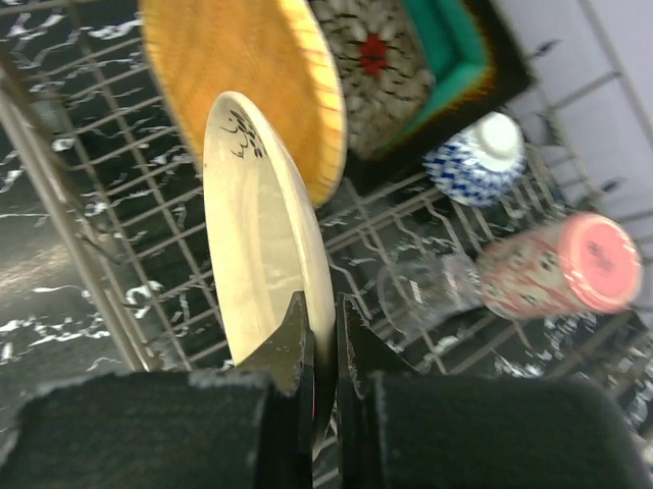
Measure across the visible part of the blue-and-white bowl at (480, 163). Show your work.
True size ≈ 9.8 cm
Edges: (441, 191), (522, 137)
Size in the image = √((522 - 441)² + (191 - 137)²) = 97 px
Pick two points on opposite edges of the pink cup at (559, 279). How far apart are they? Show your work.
True size ≈ 8.1 cm
Edges: (555, 223), (562, 313)
Size in the image = √((562 - 555)² + (313 - 223)²) = 90 px
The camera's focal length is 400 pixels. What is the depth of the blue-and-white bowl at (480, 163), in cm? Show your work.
Depth = focal length × true size / size in the image = 400 × 9.8 / 97 = 40.4 cm
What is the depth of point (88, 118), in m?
0.373
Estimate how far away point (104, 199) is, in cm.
36.6
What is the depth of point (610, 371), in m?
0.521
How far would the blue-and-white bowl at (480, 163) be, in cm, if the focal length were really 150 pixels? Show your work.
Depth = focal length × true size / size in the image = 150 × 9.8 / 97 = 15.2 cm
